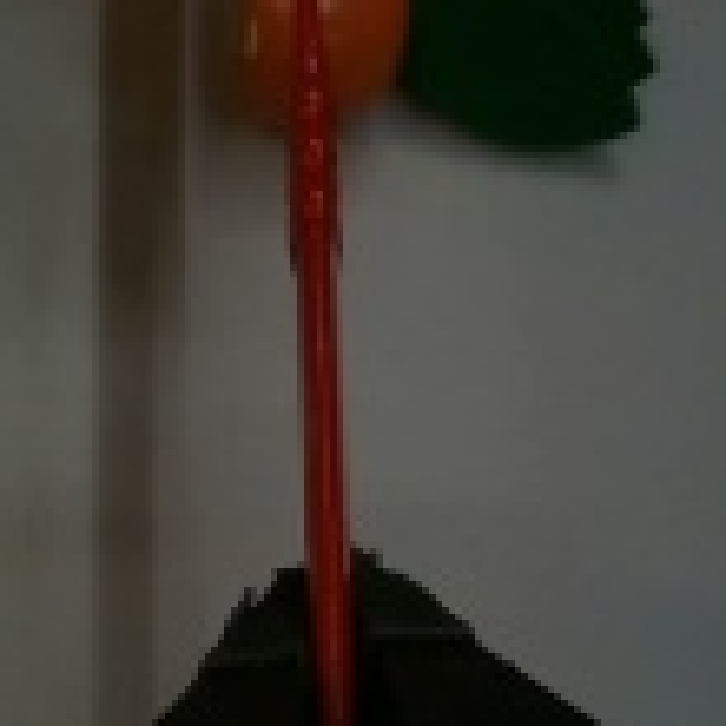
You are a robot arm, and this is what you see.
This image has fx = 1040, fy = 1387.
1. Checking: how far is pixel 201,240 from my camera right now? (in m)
Looks like 0.236 m.
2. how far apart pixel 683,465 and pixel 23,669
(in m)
Somewhere around 0.147 m.
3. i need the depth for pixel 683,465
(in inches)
The camera is 9.1 in from pixel 683,465.
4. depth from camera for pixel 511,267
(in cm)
The depth is 23.9 cm.
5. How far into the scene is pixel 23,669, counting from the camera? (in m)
Approximately 0.212 m.
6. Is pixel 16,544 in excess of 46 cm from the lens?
no
